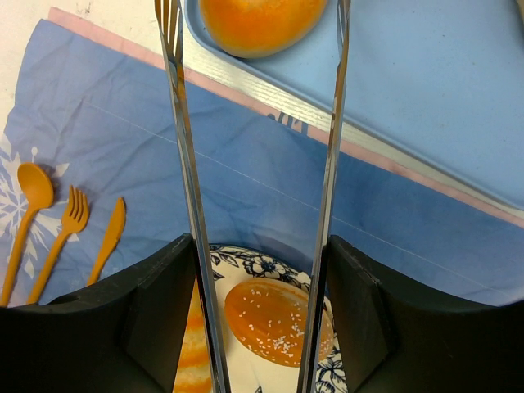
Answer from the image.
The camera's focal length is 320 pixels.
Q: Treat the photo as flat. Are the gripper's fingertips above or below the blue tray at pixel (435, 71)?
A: In the photo, the gripper's fingertips are below the blue tray at pixel (435, 71).
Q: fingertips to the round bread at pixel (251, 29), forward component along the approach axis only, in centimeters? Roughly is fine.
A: The axial distance from the jaws to the round bread at pixel (251, 29) is 14 cm.
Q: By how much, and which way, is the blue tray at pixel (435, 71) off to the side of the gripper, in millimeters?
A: The lateral move that lines the hand up with the blue tray at pixel (435, 71) is 122 mm right.
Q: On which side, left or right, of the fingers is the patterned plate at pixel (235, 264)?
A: Relative to my fingers, the patterned plate at pixel (235, 264) is on my left.
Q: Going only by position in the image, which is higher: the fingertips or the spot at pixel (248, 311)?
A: In the image, the fingertips appear higher than the spot at pixel (248, 311).
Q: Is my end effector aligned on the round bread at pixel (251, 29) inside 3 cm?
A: no
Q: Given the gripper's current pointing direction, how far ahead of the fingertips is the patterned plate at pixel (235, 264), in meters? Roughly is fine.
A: The approach-axis offset between the TCP and the patterned plate at pixel (235, 264) is 0.05 m.
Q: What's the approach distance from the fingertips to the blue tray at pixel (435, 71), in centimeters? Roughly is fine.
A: Ignoring sideways offset, the blue tray at pixel (435, 71) is ahead of the fingertips along the tool axis by 13 cm.
